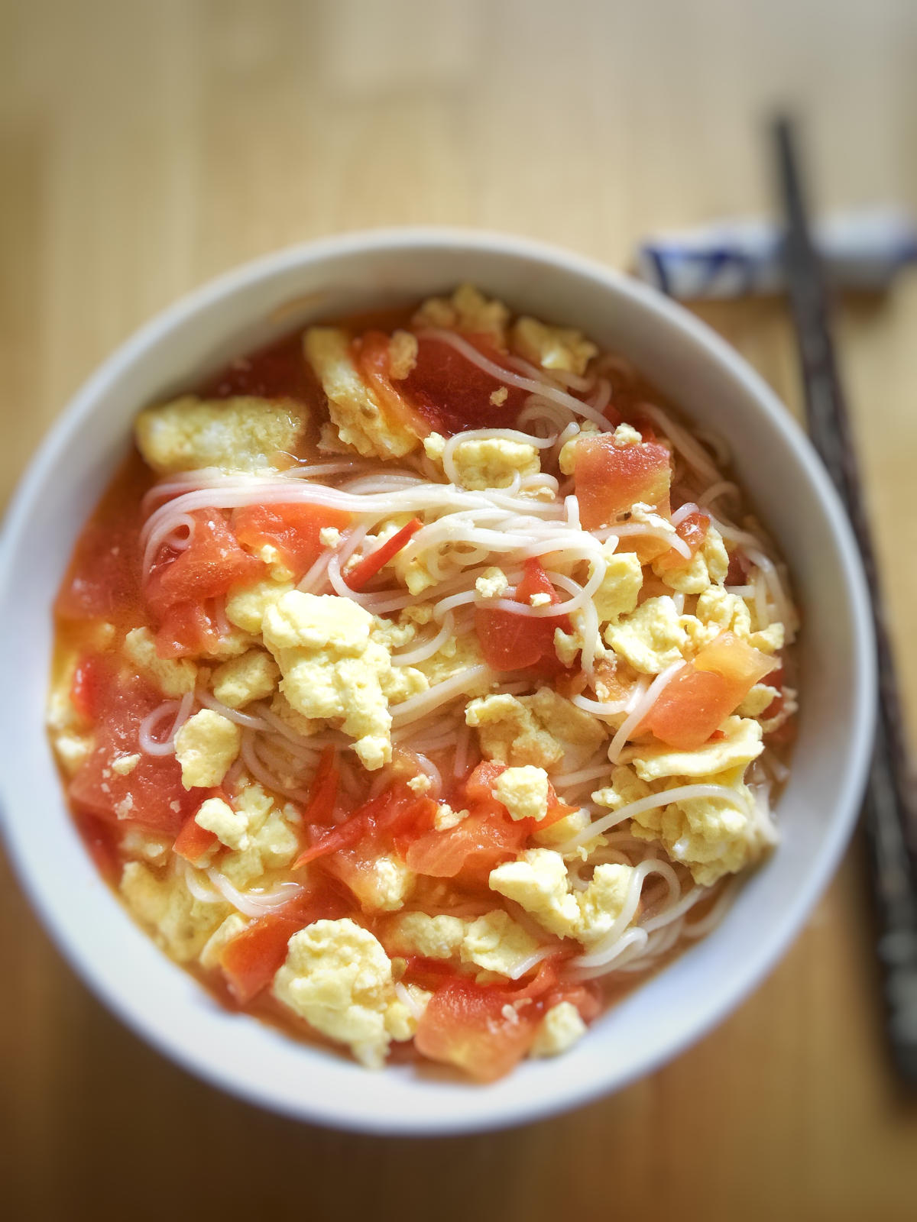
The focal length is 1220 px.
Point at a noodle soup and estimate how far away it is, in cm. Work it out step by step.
Location: (422, 683)
Endpoints: (409, 317), (446, 1062)
Size in pixels = sqrt((446 - 409)**2 + (1062 - 317)**2) = 746 px
Real size ~ 14.7 cm
Distance = focal length * real size / size in pixels = 1220 * 14.7 / 746 = 24.0 cm
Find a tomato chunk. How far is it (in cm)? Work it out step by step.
Location: (146, 779)
Endpoints: (105, 672), (150, 830)
Size in pixels = sqrt((150 - 105)**2 + (830 - 672)**2) = 164 px
Real size ~ 3.3 cm
Distance = focal length * real size / size in pixels = 1220 * 3.3 / 164 = 24.5 cm
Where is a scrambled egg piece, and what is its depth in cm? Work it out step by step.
Location: (335, 667)
Endpoints: (286, 594), (390, 761)
Size in pixels = sqrt((390 - 286)**2 + (761 - 594)**2) = 197 px
Real size ~ 3.7 cm
Distance = focal length * real size / size in pixels = 1220 * 3.7 / 197 = 22.9 cm
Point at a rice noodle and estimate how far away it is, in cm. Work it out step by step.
Location: (515, 378)
Endpoints: (422, 331), (610, 425)
Size in pixels = sqrt((610 - 422)**2 + (425 - 331)**2) = 210 px
Real size ~ 4.3 cm
Distance = focal length * real size / size in pixels = 1220 * 4.3 / 210 = 25.0 cm
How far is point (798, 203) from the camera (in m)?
0.308
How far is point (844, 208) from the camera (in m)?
0.317
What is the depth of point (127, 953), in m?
0.245
